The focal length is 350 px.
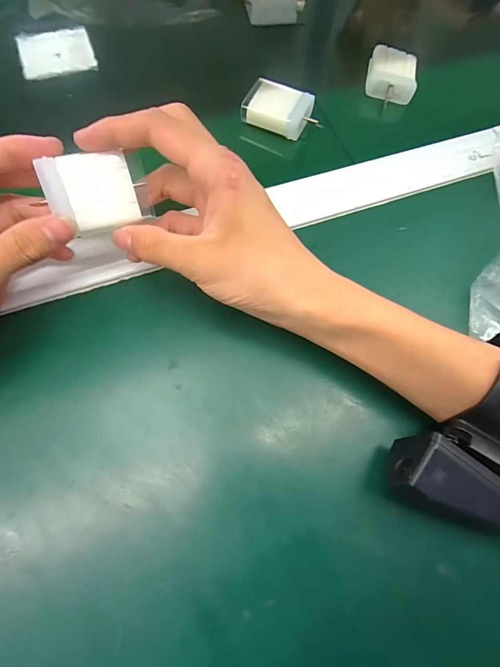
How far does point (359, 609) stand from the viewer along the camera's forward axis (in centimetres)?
18.0

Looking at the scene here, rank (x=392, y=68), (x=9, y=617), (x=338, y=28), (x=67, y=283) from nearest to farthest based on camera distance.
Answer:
(x=9, y=617) → (x=67, y=283) → (x=392, y=68) → (x=338, y=28)

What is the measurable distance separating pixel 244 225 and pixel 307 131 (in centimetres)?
18.4

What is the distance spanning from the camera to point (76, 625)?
0.175 meters

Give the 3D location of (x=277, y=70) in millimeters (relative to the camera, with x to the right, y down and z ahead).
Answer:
(48, -461, 609)

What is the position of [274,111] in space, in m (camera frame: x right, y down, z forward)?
(0.020, -0.183, 0.287)

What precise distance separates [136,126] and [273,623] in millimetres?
262

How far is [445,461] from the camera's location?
166 mm

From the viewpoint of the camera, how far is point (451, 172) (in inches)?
11.43

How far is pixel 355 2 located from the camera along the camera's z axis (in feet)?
3.287

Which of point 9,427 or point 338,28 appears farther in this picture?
point 338,28

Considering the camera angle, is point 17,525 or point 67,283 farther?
point 67,283

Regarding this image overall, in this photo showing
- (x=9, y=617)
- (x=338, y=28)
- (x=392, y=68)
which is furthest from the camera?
(x=338, y=28)

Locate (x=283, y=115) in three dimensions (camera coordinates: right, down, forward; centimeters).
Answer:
(2.8, -17.9, 28.5)

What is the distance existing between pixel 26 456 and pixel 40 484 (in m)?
0.018

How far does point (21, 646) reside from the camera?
17.0cm

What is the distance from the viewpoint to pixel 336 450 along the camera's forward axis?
0.210 meters

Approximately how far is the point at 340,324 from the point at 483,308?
131 millimetres

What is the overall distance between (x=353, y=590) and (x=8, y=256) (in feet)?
0.819

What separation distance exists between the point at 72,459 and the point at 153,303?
4.19 inches

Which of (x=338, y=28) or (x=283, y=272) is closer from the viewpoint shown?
(x=283, y=272)

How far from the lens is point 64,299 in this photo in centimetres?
23.0

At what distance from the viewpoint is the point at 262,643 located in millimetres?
173
